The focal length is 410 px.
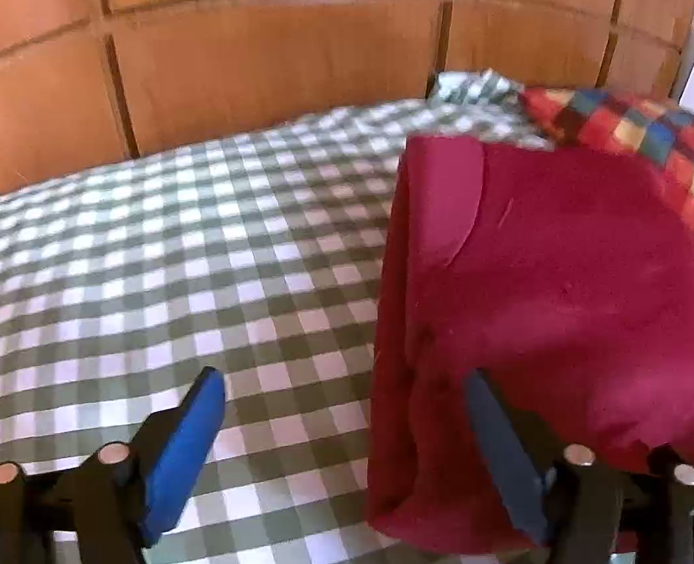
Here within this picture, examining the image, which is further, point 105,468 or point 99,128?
point 99,128

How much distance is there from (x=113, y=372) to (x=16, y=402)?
0.066 meters

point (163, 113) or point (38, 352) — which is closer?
point (38, 352)

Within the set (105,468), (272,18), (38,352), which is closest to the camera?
(105,468)

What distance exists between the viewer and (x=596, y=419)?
11.5 cm

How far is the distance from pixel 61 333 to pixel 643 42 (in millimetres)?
996

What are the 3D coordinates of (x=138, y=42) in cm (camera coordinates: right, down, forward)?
(-20.4, -23.4, 31.2)

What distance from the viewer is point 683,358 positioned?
125mm

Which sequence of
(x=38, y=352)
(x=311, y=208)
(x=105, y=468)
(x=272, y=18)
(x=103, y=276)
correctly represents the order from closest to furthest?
(x=105, y=468) < (x=38, y=352) < (x=103, y=276) < (x=311, y=208) < (x=272, y=18)

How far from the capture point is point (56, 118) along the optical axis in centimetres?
32.1

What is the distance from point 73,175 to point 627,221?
433mm

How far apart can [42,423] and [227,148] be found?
0.898ft

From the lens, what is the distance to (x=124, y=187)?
301 millimetres

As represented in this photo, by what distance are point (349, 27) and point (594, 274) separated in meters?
0.378

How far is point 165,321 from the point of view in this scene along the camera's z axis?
0.212 meters

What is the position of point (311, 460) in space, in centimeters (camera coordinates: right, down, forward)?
(-1.5, 7.8, 16.6)

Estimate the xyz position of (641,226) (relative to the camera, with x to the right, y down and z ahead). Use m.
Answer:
(0.158, -0.028, 0.176)

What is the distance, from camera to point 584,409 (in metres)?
0.118

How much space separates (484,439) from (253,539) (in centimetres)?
10.7

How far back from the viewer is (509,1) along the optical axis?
0.422 meters

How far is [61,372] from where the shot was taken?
0.181 m

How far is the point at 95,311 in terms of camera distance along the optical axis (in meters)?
0.212

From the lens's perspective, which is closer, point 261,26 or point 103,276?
point 103,276
